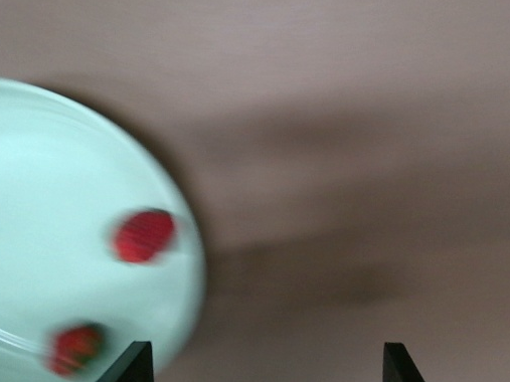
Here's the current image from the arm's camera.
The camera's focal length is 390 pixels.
left/right shift for the pale mint-green plate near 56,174 = 12.6 centimetres to the left
left/right shift for the red strawberry near 144,234 = 7.1 centimetres to the left
fingertips to the red strawberry near 144,234 along approach axis = 5.0 centimetres
the pale mint-green plate distance along gripper axis = 6.5 centimetres
